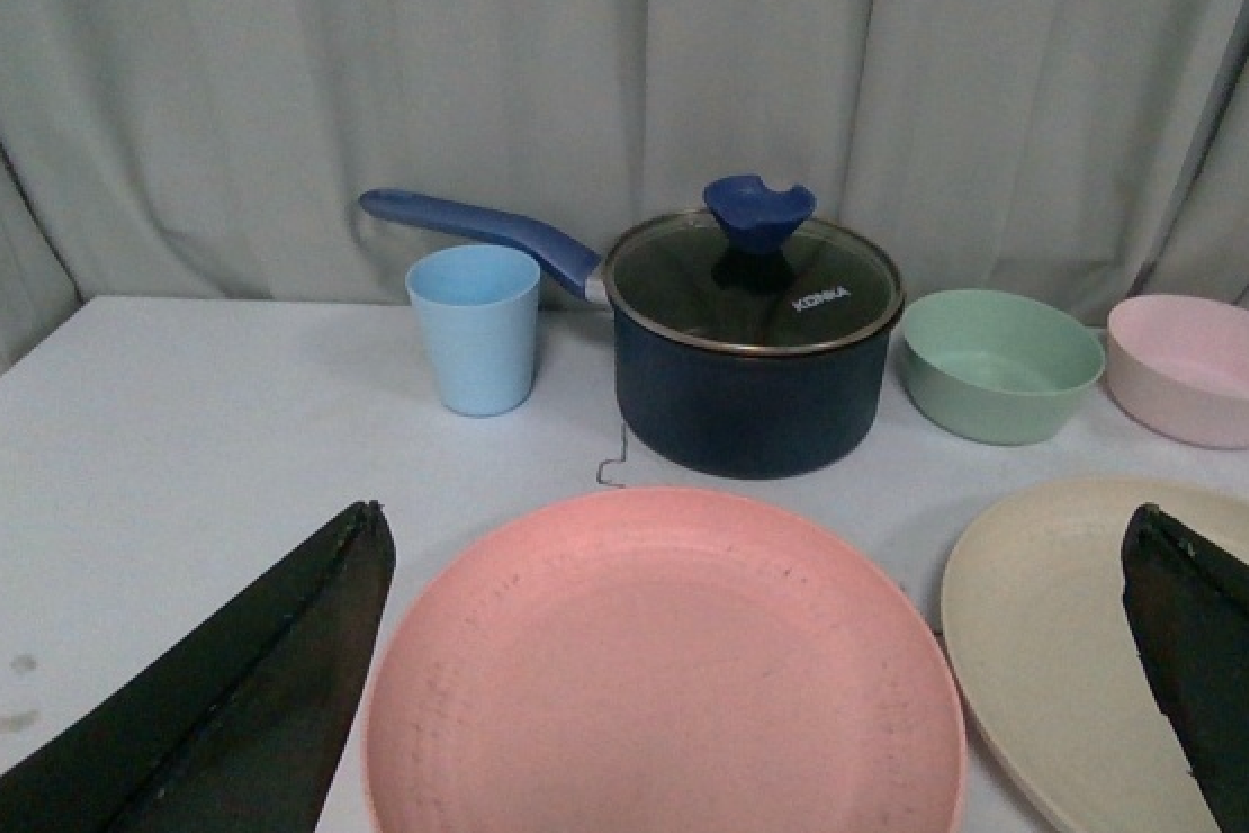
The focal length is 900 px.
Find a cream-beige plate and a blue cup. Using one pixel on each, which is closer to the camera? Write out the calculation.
Cream-beige plate: pixel (1034, 622), depth ~ 40.6 cm
Blue cup: pixel (473, 354), depth ~ 51.0 cm
Comparison: 40.6 < 51.0
Closer: cream-beige plate
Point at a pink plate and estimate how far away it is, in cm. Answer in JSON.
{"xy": [644, 667], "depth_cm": 38.5}
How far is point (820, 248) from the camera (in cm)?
52.8
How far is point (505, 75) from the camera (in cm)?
52.9
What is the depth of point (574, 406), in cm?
55.7
